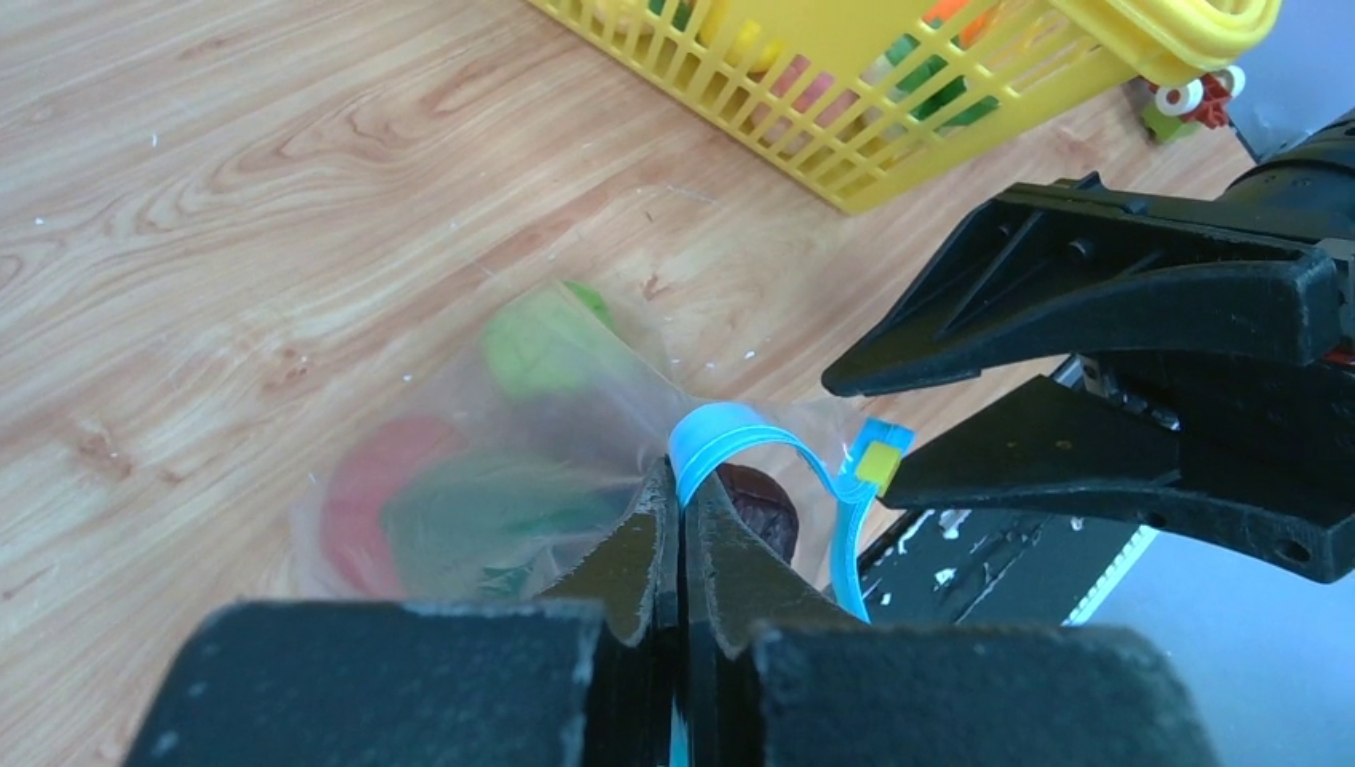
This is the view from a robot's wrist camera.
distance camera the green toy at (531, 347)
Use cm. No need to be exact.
Around 38 cm

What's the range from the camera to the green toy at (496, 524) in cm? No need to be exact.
Around 35 cm

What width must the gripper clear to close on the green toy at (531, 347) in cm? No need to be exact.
Around 7 cm

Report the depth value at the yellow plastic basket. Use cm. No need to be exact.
Around 35 cm

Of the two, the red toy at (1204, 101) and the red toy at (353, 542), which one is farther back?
The red toy at (1204, 101)

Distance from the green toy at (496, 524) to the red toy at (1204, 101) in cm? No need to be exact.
Around 58 cm

